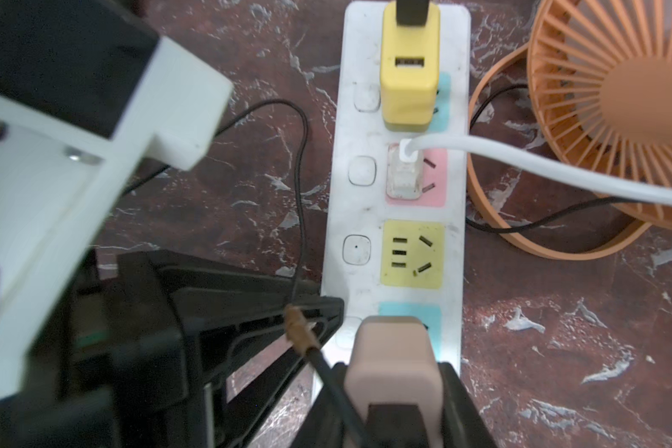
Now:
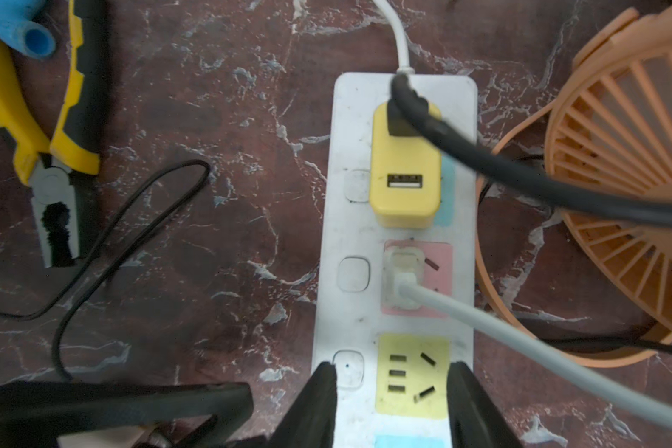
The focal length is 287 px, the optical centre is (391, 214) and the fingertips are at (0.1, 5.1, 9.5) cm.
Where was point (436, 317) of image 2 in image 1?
[433, 206]
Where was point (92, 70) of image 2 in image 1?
out of view
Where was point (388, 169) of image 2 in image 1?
[396, 52]
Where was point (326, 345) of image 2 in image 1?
[337, 232]
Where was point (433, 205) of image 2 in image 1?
[433, 82]
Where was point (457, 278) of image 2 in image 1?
[451, 174]
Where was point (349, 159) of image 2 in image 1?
[358, 75]
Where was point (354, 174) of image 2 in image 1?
[362, 87]
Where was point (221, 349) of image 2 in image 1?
[241, 250]
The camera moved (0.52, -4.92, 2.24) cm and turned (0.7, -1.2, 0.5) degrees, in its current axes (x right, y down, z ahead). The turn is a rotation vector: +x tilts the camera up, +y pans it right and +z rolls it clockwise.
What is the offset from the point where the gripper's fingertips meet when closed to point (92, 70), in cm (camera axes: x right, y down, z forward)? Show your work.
In image 1: out of view, so can't triangulate
Estimated depth: about 17.7 cm
Right of the camera: about -18.6 cm
Down from the camera: about -8.3 cm
From the fingertips = (right, down, depth) - fingertips = (-18.6, -8.3, 17.7) - (0.1, 5.1, 9.5) = (-18.7, -13.4, 8.2) cm
Between the fingers? no
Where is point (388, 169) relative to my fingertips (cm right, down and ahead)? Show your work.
In image 1: (396, 52)
Lens distortion: small, but non-square pixels can throw off triangulation
Estimated depth: about 10.3 cm
Right of the camera = (x - centre x) * depth / focal length = (388 - 391) * 10.3 / 287 = -0.1 cm
Down from the camera = (y - centre y) * depth / focal length = (169 - 214) * 10.3 / 287 = -1.6 cm
From the fingertips = (right, down, depth) - fingertips = (-0.1, -1.6, 10.3) - (0.1, 5.1, 9.5) = (-0.2, -6.7, 0.8) cm
Between the fingers? no
